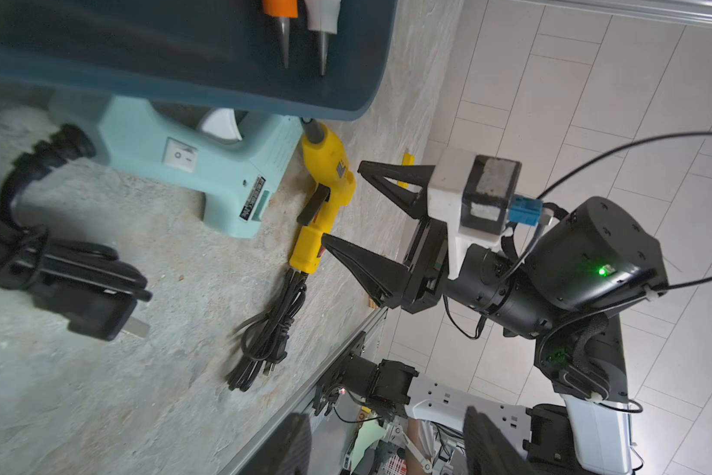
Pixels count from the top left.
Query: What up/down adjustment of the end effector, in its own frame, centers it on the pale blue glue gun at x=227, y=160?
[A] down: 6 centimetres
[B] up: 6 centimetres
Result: [B] up: 6 centimetres
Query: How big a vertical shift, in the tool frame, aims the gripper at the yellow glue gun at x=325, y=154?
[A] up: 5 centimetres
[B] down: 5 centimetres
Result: [A] up: 5 centimetres
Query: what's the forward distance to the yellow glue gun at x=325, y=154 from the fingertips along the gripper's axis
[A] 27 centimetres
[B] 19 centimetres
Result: [B] 19 centimetres
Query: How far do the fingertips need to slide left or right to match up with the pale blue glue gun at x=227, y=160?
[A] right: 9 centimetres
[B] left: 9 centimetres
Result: [B] left: 9 centimetres
